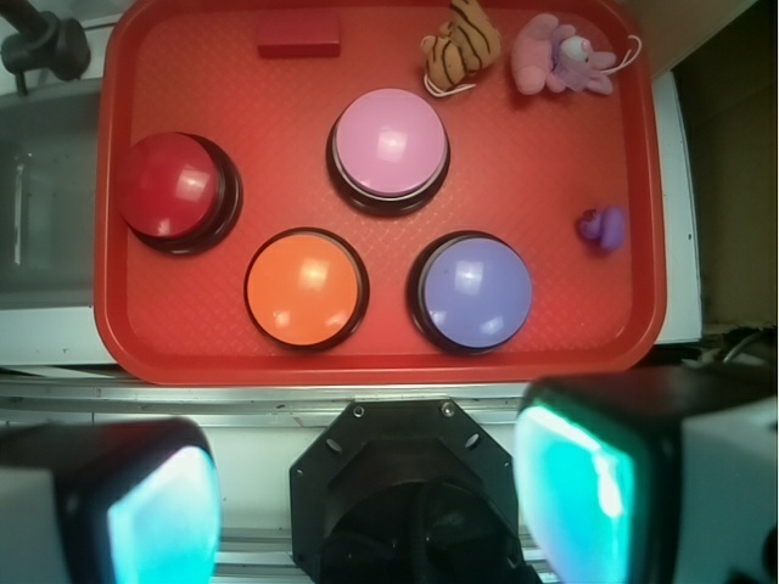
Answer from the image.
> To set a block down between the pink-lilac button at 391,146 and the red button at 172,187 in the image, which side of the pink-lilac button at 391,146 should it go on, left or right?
left
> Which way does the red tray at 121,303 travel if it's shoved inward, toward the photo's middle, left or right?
right
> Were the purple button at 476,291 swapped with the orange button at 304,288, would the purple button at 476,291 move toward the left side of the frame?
yes
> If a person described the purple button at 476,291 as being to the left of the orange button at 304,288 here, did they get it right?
no
